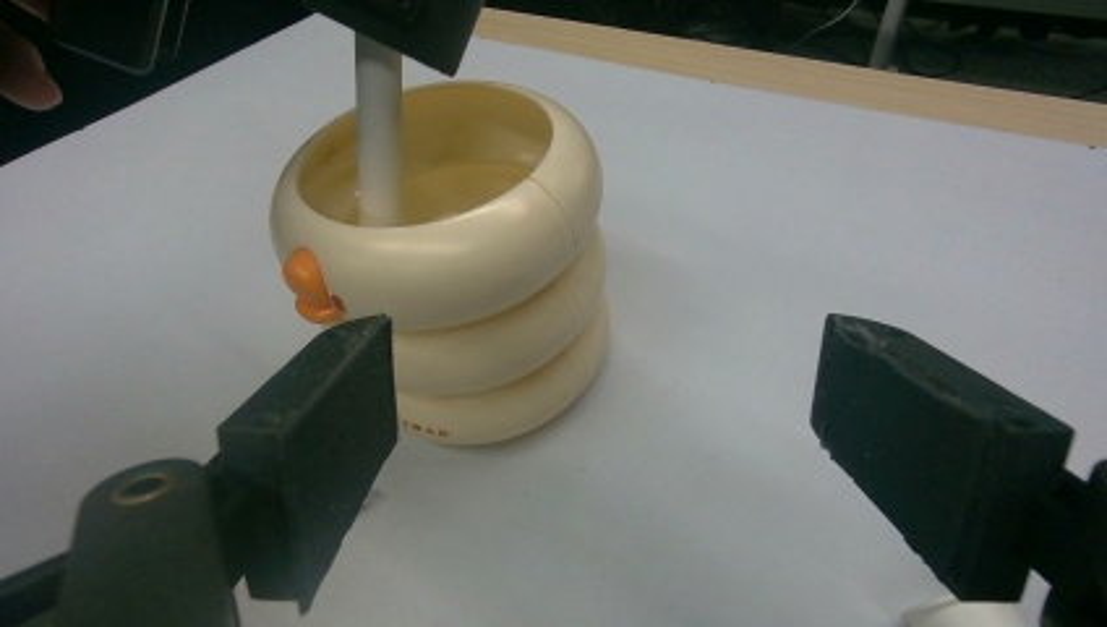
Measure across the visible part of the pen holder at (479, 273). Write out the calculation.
Physical size ≈ 12.2 cm
Edge pixels: (432, 88), (446, 443)
Size in the image = √((446 − 432)² + (443 − 88)²) = 355 px
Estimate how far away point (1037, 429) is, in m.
0.06
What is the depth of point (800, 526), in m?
0.17
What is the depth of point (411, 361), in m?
0.17
